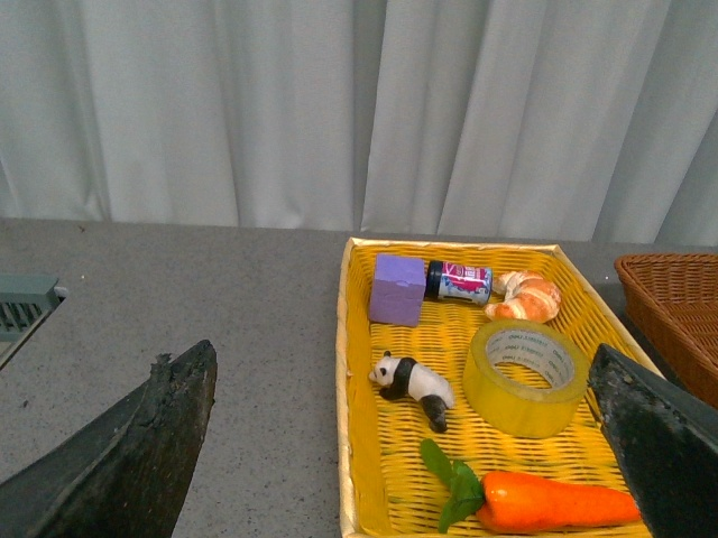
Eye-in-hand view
Query: Left or right: which way does the tape travel to reach the basket seen at (393,498) in this shot?
Result: Left.
Query: If the purple block seen at (399,279) were picked up and set down at the tape, which way would it have moved across the image: left or right?
Result: Right.
Query: On the screen, to get to the basket seen at (393,498), which vertical direction does the tape need to take?
Result: Down.
Query: Which direction on screen, down or up, brings the basket seen at (393,498) to the purple block seen at (399,279)?
Result: Up.
